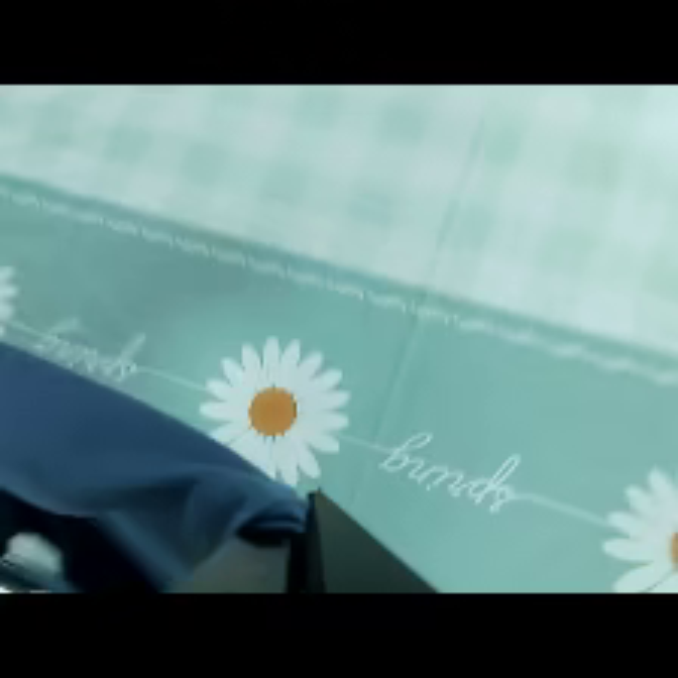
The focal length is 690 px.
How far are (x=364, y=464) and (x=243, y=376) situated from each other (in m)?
0.122

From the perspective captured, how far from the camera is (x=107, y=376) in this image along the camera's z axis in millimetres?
592

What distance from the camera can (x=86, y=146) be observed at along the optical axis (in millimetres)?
650

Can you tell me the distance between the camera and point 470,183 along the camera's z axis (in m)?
0.577

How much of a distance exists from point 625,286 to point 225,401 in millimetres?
323

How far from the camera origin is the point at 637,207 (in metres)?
0.547

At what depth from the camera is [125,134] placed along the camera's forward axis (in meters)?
0.646

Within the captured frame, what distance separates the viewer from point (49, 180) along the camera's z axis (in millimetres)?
645

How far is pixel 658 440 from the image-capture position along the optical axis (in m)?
0.496

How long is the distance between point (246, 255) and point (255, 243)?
13mm

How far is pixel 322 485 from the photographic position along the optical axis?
536mm

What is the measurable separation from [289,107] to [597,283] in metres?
0.307

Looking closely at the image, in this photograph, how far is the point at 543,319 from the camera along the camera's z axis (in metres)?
0.536

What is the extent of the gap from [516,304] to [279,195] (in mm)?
220

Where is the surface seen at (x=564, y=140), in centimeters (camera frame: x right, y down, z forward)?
(22.2, -19.5, 57.3)

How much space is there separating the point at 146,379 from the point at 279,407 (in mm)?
117

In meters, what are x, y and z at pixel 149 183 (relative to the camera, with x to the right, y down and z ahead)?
(-0.131, -0.176, 0.629)

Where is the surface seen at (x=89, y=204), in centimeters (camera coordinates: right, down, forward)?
(-18.7, -15.8, 63.3)
